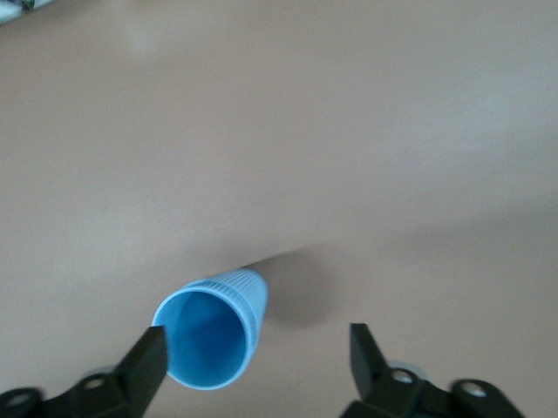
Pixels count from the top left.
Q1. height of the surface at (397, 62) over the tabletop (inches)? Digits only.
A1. 0.0

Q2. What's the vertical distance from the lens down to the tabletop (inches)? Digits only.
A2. 14.6

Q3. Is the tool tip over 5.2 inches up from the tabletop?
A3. yes

